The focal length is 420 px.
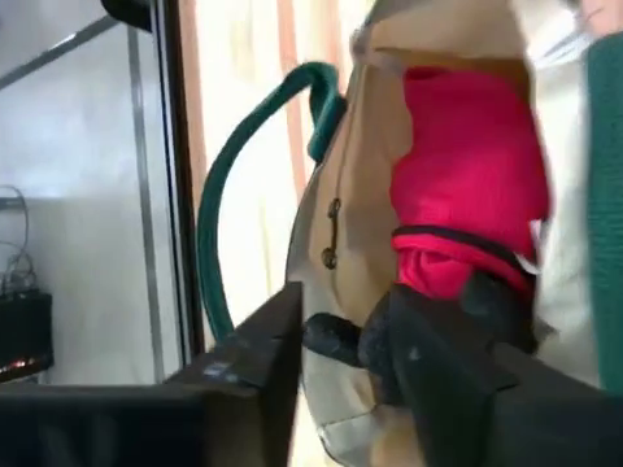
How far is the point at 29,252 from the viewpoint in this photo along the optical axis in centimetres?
305.5

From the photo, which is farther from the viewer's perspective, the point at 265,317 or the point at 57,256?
the point at 57,256

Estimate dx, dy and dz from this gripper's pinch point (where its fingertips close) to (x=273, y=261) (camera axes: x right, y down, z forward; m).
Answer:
(-0.047, 0.007, 0.297)

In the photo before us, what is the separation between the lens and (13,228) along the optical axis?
3057 mm

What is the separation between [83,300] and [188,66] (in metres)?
2.650

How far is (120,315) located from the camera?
246.0 centimetres

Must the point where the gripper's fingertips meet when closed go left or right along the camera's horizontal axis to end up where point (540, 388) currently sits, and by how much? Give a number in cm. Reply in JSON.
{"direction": "right", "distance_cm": 2.1}

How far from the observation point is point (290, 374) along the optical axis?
83mm

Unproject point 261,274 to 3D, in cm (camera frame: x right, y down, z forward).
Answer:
(-5.0, 4.0, 41.6)

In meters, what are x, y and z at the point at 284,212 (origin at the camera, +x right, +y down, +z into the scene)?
(-0.025, -0.020, 0.393)

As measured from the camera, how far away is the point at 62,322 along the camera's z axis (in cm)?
282.7

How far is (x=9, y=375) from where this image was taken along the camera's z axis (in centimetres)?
269.4

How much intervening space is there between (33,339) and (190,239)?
2.998 meters

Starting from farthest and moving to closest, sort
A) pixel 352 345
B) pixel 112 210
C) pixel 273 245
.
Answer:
pixel 112 210, pixel 273 245, pixel 352 345

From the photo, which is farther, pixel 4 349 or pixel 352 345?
pixel 4 349

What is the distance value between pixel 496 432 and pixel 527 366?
0.040 feet

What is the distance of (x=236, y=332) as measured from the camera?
0.076m

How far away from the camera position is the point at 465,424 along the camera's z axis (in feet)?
0.217

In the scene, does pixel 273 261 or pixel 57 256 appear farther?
pixel 57 256

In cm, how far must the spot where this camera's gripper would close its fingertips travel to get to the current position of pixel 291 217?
28.3

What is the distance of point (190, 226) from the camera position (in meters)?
0.462

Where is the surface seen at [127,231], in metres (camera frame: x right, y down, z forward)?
(-1.042, -0.011, 2.373)

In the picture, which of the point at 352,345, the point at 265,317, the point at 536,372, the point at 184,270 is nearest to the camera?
the point at 536,372

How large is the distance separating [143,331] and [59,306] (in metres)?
0.941

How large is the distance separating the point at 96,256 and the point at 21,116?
4.403 feet

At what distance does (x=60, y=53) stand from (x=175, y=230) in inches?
112.37

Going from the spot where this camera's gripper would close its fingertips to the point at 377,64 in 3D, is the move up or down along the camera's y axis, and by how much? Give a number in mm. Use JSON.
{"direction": "up", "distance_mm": 93}
